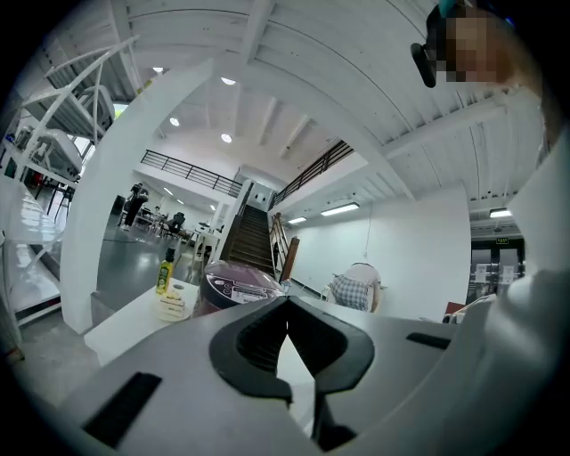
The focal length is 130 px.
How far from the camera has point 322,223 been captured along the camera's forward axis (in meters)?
4.487

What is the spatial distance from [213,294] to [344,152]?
353.3 cm

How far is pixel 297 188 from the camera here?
4557 millimetres

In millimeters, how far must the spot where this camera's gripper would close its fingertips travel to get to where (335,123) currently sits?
1840

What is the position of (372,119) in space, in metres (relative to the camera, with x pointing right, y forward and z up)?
(1.104, 1.223, 1.398)

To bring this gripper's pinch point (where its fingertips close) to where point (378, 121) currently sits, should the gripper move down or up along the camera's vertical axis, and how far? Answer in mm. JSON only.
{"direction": "up", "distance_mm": 1434}

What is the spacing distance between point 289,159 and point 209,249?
6.736 metres

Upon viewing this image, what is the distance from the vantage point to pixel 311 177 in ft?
12.396

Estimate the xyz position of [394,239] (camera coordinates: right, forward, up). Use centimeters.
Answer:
(213.7, 220.8, -16.2)

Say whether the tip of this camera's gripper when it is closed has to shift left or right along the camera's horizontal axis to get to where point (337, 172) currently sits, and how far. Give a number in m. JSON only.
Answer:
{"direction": "right", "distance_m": 1.017}

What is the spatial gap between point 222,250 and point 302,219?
317.0 cm

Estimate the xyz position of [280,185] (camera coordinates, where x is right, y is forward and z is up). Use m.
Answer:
(-0.281, 7.959, 2.760)

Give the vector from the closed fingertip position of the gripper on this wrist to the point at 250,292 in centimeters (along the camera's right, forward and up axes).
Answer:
(-9.3, 20.5, -10.1)

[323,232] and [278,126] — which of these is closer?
[323,232]

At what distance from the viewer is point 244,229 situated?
452.5 centimetres

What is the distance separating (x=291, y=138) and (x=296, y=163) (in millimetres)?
1858

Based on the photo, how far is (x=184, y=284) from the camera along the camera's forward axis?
64.0cm

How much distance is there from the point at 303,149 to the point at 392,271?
270.13 inches

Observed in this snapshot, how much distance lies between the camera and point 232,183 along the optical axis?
665.1 cm

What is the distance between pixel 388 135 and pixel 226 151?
750.2 centimetres

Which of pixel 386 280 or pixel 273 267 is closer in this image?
pixel 386 280

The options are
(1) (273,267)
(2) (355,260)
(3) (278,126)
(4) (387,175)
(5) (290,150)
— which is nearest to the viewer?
(4) (387,175)

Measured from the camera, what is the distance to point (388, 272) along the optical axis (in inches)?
82.43

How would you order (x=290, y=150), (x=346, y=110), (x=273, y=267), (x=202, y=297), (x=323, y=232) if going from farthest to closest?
1. (x=290, y=150)
2. (x=323, y=232)
3. (x=273, y=267)
4. (x=346, y=110)
5. (x=202, y=297)

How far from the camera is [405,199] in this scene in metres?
2.165

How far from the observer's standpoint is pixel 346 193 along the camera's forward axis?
118.97 inches
